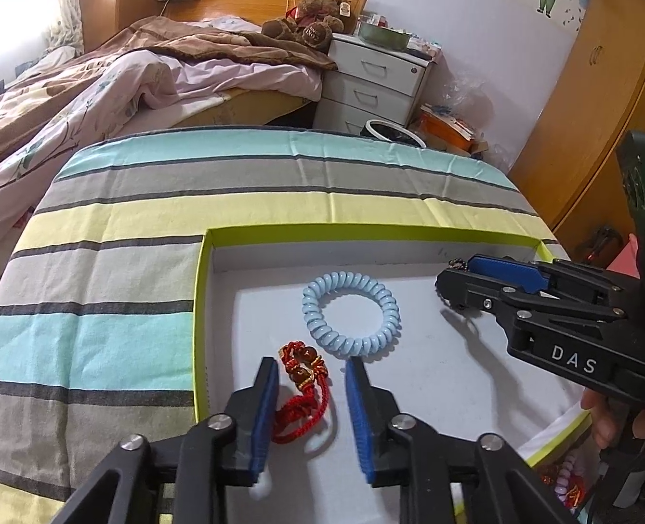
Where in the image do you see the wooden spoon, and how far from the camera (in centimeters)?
No wooden spoon in view, so I can't say.
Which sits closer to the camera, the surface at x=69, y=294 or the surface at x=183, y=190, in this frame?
the surface at x=69, y=294
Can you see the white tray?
yes
